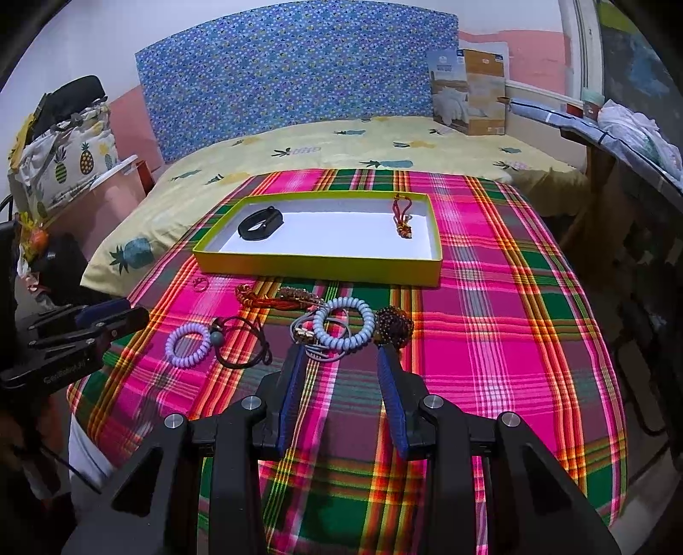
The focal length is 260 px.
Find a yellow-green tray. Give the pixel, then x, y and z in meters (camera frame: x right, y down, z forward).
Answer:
(316,270), at (-0.023, -0.016, 0.257)

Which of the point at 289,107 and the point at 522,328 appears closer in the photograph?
the point at 522,328

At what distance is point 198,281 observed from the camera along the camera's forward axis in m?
0.29

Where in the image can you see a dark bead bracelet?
[393, 327]

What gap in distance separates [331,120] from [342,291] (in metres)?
1.45

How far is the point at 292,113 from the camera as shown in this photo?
1.25 m

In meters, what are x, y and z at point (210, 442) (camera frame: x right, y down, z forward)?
(-0.039, 0.047, 0.062)

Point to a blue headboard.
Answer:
(299, 77)

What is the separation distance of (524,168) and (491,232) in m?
0.72

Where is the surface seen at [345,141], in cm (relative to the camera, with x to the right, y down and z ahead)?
(2.6, -61.6, 99.9)

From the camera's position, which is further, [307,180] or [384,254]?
[307,180]

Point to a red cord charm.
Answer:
[404,218]

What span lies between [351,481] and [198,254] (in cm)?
27.7

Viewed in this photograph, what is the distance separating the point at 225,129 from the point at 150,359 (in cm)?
147.8

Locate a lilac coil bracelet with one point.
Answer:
(188, 344)

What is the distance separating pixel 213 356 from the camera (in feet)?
0.69

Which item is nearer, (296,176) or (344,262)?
(344,262)

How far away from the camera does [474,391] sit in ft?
0.55

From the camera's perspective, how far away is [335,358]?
7.90 inches

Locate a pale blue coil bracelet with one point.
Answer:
(344, 322)

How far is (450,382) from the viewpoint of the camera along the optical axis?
0.573ft

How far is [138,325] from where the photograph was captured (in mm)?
161

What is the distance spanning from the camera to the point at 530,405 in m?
0.15
